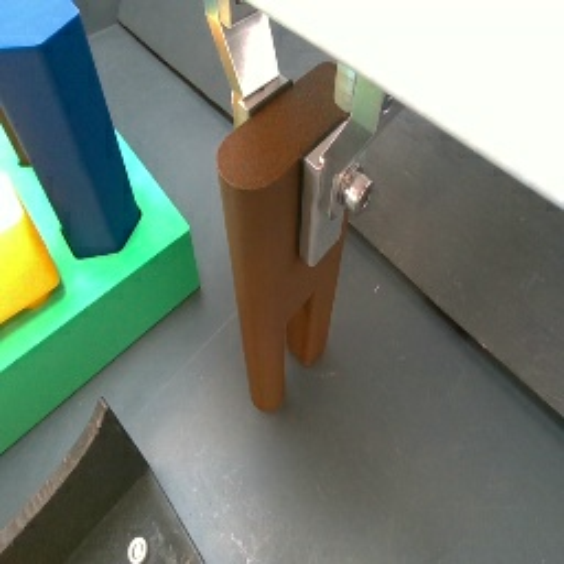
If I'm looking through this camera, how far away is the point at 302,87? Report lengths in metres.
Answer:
In this image, the depth of the point at 302,87 is roughly 0.13 meters.
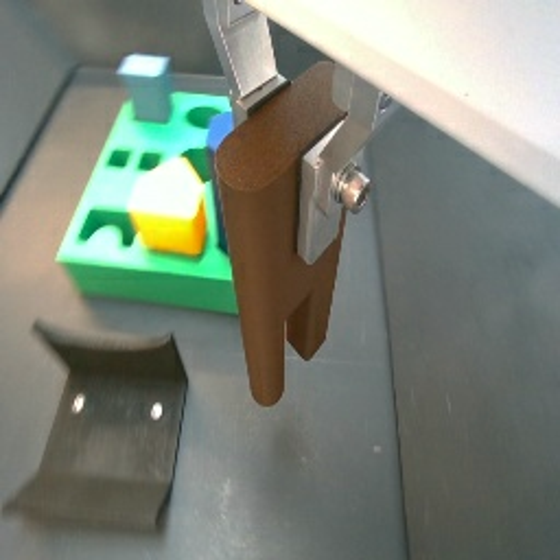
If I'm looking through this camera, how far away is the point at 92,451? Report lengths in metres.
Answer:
In this image, the depth of the point at 92,451 is roughly 0.31 meters.
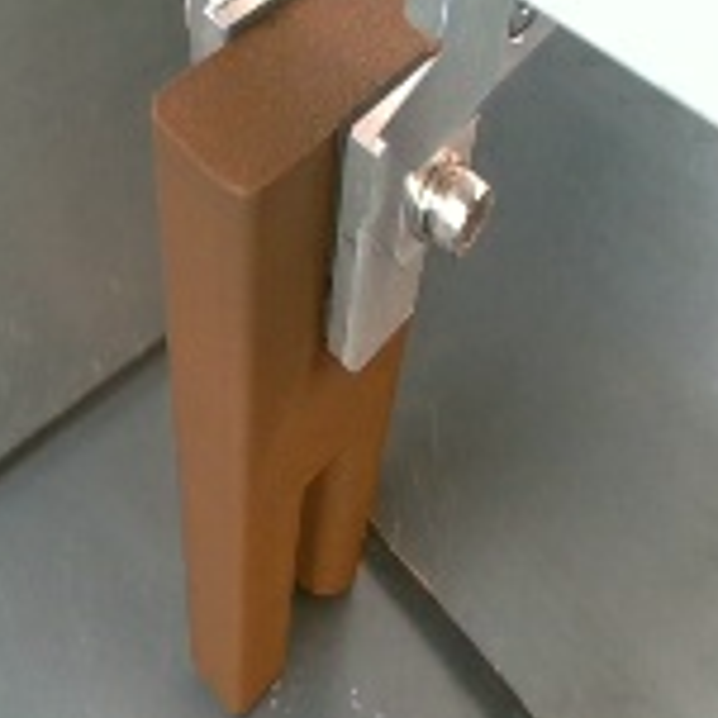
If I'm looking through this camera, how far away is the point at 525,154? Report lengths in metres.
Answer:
In this image, the depth of the point at 525,154 is roughly 0.24 meters.
